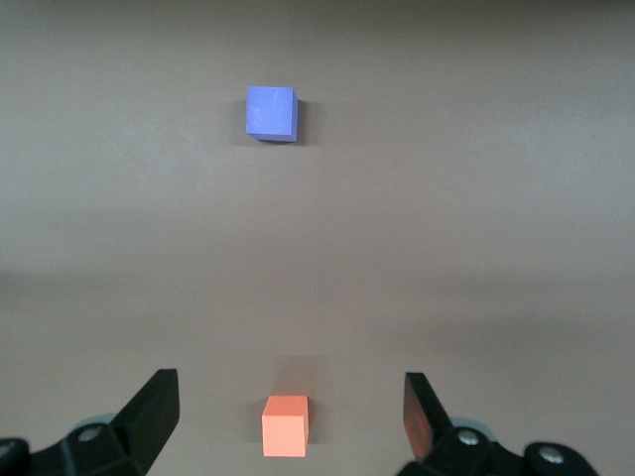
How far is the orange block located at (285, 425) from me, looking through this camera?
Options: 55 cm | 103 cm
55 cm
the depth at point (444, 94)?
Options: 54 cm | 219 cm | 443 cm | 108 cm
54 cm
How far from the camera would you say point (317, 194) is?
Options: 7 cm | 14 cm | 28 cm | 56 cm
56 cm
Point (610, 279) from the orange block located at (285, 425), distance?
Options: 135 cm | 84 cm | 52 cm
52 cm
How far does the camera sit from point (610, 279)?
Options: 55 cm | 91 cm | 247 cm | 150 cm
55 cm
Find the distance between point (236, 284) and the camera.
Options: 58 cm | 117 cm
58 cm
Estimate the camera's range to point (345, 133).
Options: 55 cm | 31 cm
55 cm
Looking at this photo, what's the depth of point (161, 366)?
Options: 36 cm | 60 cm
60 cm
